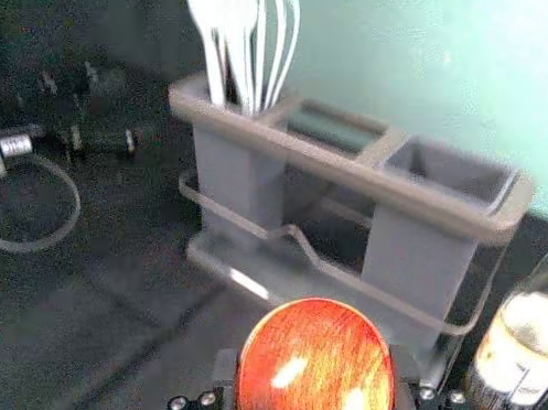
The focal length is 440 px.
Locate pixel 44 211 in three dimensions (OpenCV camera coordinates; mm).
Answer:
(-236, 6, 449)

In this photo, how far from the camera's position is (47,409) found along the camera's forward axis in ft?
0.97

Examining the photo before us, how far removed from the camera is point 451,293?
0.25m

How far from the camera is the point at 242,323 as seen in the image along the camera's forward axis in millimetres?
351

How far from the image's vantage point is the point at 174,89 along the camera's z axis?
1.007ft

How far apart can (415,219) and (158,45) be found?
2.580 feet

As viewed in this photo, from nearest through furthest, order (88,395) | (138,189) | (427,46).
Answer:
(88,395) → (138,189) → (427,46)

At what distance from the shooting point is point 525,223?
0.46m

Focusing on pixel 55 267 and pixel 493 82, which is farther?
pixel 493 82

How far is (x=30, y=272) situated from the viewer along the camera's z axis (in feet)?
1.27

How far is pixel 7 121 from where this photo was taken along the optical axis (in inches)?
14.00

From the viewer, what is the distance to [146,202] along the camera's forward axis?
466 millimetres

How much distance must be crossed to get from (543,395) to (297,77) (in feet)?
2.57

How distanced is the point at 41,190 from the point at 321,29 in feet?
1.95

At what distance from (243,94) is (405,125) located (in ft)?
1.97

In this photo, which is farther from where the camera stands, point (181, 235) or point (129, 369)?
point (181, 235)

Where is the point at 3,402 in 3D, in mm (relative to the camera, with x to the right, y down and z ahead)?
(-186, 136, 300)

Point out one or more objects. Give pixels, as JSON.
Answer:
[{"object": "bowl", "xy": [315, 380]}]
